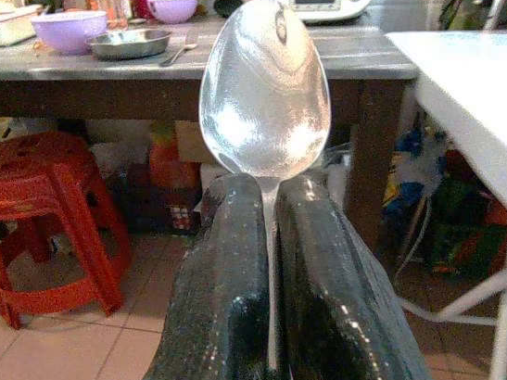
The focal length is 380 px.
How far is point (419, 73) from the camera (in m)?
0.516
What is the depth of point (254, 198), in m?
0.084
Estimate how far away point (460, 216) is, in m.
0.982
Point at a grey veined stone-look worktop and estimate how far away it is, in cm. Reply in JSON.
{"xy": [340, 53], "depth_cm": 59.6}
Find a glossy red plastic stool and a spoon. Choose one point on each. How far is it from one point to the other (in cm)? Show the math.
Glossy red plastic stool: pixel (30, 212), depth ≈ 87.3 cm
Spoon: pixel (264, 88), depth ≈ 11.8 cm
Offset across the image ≈ 50.5 cm
Depth offset = 87.3 − 11.8 = 75.5 cm
Straight-line distance = √(offset across the image² + depth offset²) = √(50.5² + 75.5²) = 90.8 cm
